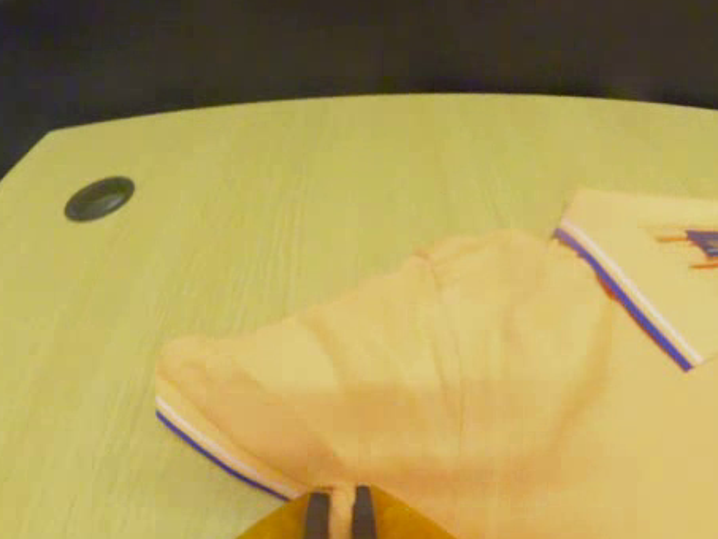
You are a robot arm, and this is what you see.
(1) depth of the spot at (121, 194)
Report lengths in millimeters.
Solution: 324 millimeters
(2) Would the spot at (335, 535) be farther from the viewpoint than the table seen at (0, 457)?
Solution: No
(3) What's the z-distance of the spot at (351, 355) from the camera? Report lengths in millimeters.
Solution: 193 millimeters
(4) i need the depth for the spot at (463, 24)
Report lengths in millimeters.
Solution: 384 millimeters
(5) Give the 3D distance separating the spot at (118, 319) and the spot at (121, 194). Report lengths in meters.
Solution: 0.135 meters
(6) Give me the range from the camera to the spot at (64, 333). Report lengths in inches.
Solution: 8.9 inches
